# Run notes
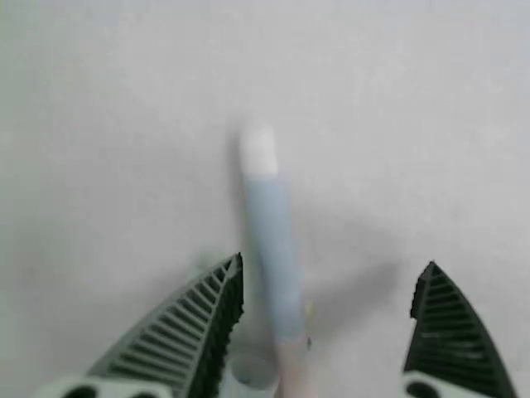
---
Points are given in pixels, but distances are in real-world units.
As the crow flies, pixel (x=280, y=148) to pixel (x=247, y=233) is 3 centimeters.
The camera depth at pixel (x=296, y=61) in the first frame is 13 centimeters.
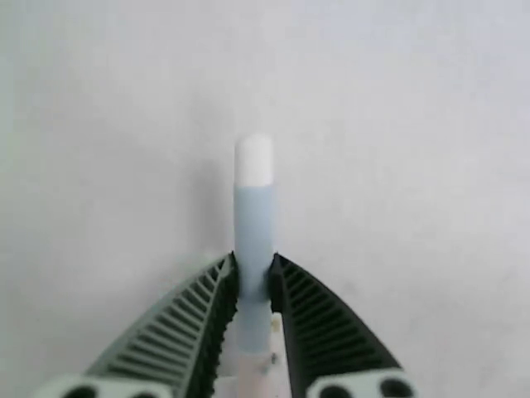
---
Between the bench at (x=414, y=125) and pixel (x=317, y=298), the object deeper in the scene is the bench at (x=414, y=125).
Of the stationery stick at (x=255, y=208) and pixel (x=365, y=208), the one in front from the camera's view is the stationery stick at (x=255, y=208).
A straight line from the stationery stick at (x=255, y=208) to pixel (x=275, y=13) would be 7 centimeters long.
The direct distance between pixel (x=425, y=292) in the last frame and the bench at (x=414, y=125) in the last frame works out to 7 centimeters.
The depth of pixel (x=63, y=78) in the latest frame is 14 centimeters.
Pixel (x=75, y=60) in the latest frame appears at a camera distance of 14 centimeters.
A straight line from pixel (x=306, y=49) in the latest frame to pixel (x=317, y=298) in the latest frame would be 9 centimeters long.
